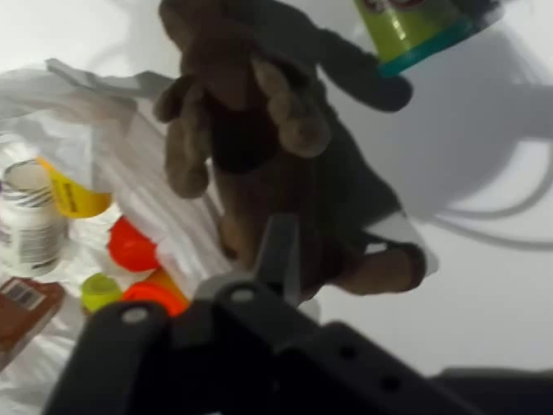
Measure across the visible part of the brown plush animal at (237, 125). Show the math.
True size: about 18.5 cm
Edges: (161, 2), (337, 284)
Apparent size = sqrt((337 - 161)^2 + (284 - 2)^2) = 332 px
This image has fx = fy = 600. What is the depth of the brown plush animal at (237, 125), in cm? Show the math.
Distance from the camera = focal length * true size / apparent size = 600 * 18.5 / 332 = 33.4 cm
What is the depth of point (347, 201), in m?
0.401
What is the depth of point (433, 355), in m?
0.453
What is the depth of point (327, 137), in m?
0.305
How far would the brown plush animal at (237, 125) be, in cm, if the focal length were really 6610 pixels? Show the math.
Distance from the camera = focal length * true size / apparent size = 6610 * 18.5 / 332 = 368.3 cm
